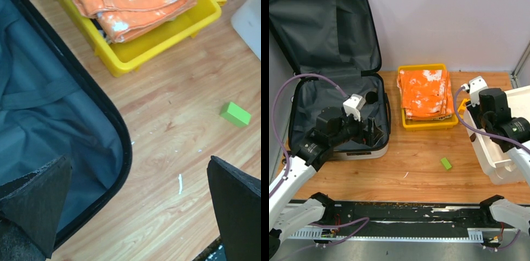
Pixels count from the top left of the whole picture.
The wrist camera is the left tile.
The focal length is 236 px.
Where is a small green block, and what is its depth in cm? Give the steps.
Location: (234, 114)
Edges: (222, 106), (249, 123)
Apparent size = √((249 - 222)² + (123 - 106)²) = 32 px
Physical size ≈ 5.8 cm
Distance = focal length · physical size / apparent size = 236 · 5.8 / 32 = 42.8 cm
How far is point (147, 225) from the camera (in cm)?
36.6
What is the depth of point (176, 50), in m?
0.459
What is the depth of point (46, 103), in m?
0.311
